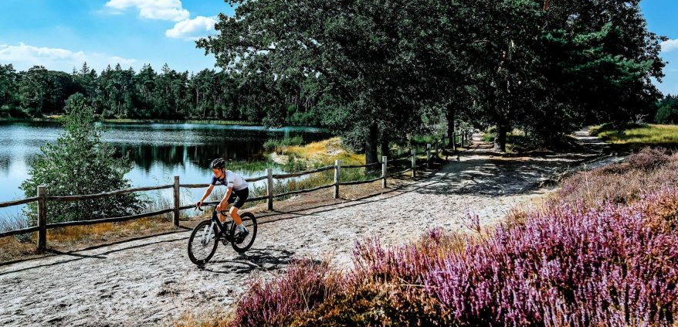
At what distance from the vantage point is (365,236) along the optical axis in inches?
415

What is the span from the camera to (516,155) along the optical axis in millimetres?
29053

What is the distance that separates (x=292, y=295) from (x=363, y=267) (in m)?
0.99

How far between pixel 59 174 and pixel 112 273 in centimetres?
857

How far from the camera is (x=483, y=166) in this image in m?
25.1

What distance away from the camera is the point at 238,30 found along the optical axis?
21435mm

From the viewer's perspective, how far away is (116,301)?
21.6ft

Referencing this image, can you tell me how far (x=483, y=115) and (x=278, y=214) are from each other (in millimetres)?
19255

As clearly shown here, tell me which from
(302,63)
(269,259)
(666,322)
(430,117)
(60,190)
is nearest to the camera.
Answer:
(666,322)

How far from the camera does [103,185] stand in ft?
51.0

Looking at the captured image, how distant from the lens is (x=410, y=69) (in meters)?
18.7

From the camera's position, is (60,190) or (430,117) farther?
(430,117)

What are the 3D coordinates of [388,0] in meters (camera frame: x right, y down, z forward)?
(2.20, -7.16, 18.25)

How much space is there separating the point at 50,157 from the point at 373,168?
14665 millimetres

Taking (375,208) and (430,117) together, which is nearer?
(375,208)

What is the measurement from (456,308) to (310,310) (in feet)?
6.20

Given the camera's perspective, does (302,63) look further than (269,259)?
Yes

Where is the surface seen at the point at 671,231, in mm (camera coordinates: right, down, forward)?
(3964, 811, 4817)

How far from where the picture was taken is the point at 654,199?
6.64m

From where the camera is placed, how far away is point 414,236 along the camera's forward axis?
33.2 ft

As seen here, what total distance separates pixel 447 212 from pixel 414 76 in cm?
774

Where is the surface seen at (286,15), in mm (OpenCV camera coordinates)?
(-2341, -6573, 18477)

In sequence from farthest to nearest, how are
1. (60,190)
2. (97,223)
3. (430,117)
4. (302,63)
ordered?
1. (430,117)
2. (302,63)
3. (60,190)
4. (97,223)
